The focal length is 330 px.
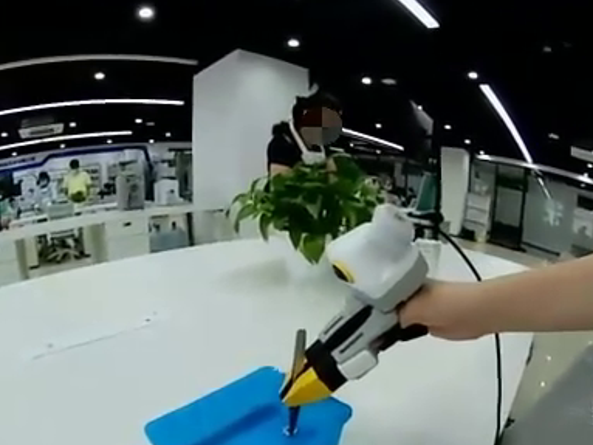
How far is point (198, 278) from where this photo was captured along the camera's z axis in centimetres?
83.3

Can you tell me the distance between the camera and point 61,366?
1.202ft

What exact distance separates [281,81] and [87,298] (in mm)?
3066

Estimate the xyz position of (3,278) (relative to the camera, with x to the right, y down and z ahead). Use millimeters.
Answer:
(-2208, 263, 1734)

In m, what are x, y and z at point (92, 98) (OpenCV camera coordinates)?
(-2.803, -2.029, 3.889)

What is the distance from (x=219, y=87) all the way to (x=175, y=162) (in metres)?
2.409

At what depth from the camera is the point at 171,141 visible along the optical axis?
534.6 centimetres

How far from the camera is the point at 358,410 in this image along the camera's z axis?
34.5 centimetres

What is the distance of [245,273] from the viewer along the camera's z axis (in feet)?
2.918

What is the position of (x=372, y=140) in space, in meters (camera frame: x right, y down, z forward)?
(1.293, -1.433, 5.366)

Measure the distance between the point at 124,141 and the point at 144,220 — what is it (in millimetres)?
3275

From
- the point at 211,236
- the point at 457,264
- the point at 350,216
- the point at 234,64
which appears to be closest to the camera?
the point at 350,216

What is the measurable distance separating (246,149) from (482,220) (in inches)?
181.05

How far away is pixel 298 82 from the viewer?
131.01 inches

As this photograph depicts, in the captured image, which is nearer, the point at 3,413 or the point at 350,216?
the point at 3,413

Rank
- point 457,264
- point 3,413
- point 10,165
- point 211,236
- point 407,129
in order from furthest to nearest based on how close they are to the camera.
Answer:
point 10,165
point 211,236
point 407,129
point 457,264
point 3,413

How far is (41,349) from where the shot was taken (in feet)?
1.321

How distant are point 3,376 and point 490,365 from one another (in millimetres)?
813

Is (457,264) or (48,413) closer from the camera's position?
(48,413)

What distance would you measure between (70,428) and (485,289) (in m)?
0.461

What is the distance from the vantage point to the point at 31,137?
400.5cm

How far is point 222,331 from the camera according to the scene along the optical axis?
53.9 centimetres

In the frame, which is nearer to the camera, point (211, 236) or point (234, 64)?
point (234, 64)
